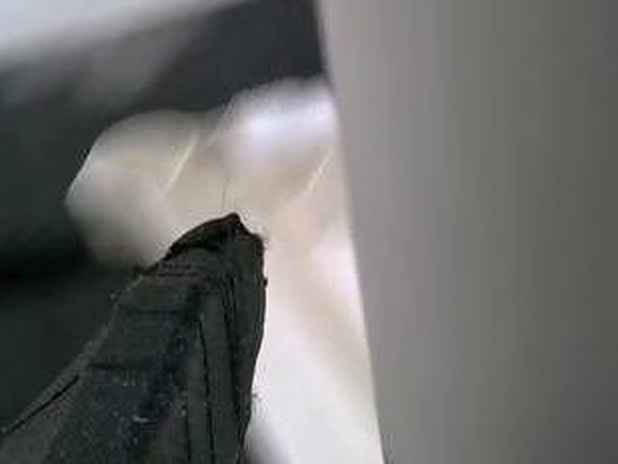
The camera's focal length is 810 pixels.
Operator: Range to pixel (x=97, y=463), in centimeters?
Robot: 6.4 centimeters
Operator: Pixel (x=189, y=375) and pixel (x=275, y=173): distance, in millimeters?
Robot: 356 millimeters
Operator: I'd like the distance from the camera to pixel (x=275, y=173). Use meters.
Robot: 0.426 meters
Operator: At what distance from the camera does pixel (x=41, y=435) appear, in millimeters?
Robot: 69 millimeters
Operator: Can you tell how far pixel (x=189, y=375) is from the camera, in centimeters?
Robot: 7.3 centimeters
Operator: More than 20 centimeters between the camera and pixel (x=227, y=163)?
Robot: yes
